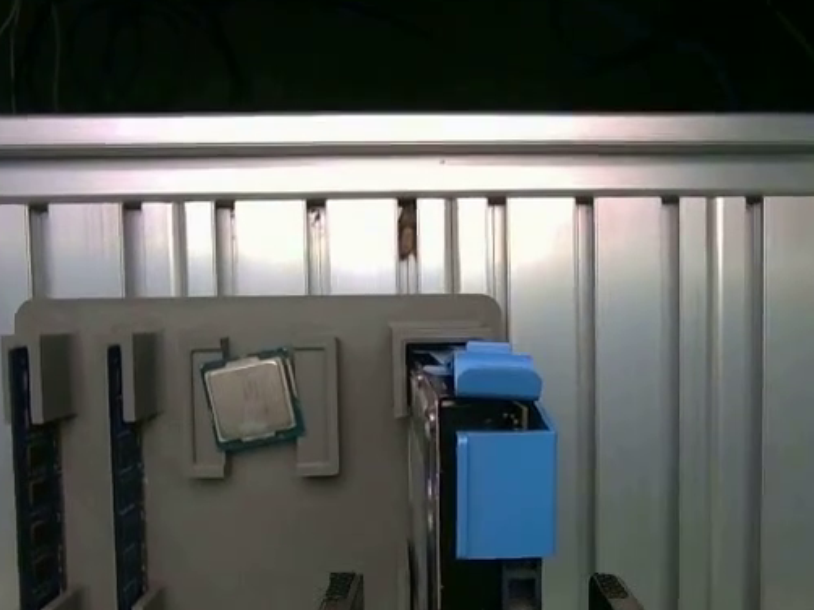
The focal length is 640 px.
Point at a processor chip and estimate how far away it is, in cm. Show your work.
Location: (253, 399)
Opposite edges: (244, 357), (261, 443)
Apparent span = √((261 − 244)² + (443 − 357)²) = 88 px
Actual span ≈ 3.6 cm
Distance from the camera = focal length × actual span ÷ apparent span = 640 × 3.6 ÷ 88 = 26.2 cm
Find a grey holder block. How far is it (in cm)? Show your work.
Location: (315, 351)
Opposite edges: (315, 338), (317, 476)
Apparent span = √((317 − 315)² + (476 − 338)²) = 138 px
Actual span ≈ 5.8 cm
Distance from the camera = focal length × actual span ÷ apparent span = 640 × 5.8 ÷ 138 = 26.9 cm
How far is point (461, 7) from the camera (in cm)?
102.9
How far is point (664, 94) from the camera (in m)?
1.05
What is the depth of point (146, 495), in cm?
27.6
